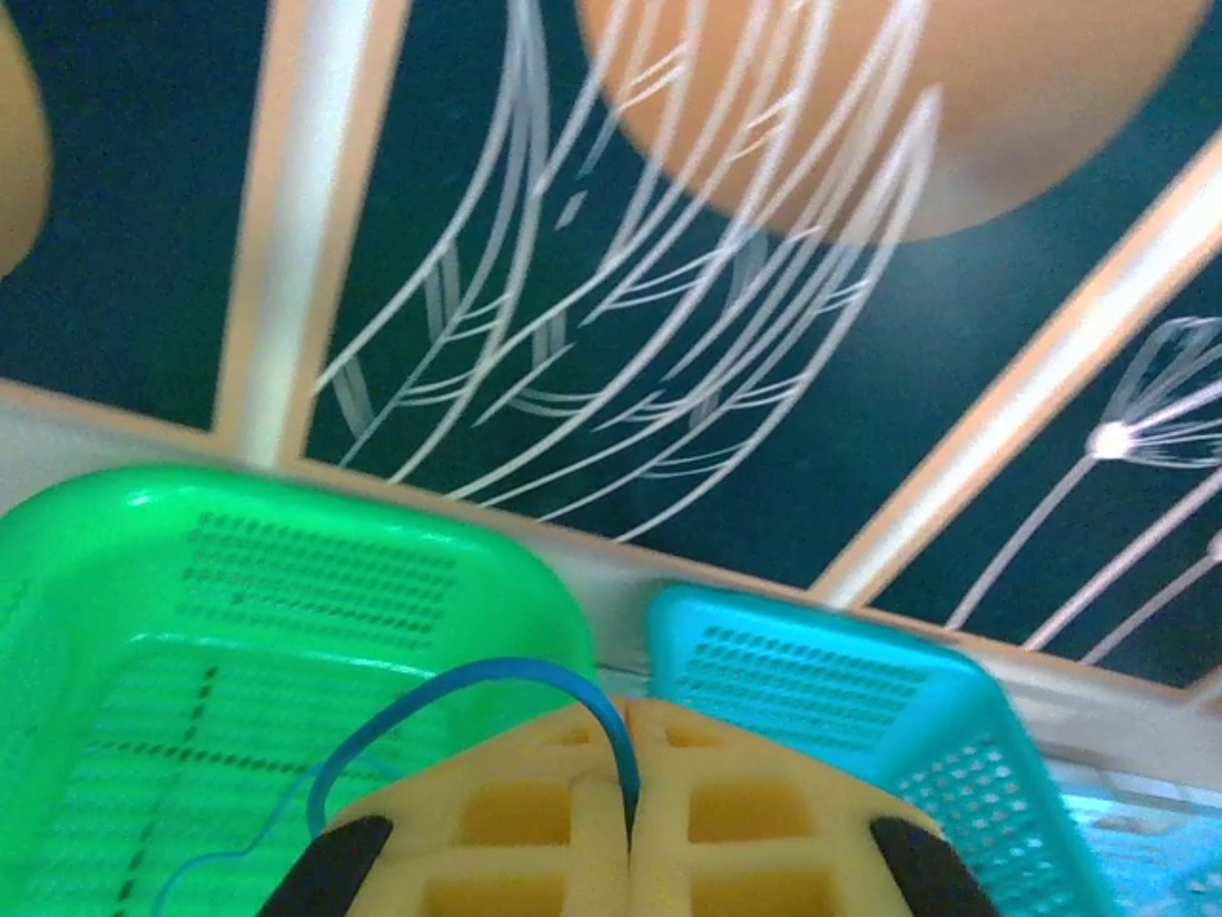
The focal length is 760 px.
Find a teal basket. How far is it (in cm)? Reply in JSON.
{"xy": [875, 702], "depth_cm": 50.2}
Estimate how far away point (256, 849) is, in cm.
34.2
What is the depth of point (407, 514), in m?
0.399
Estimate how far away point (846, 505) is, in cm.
42.6
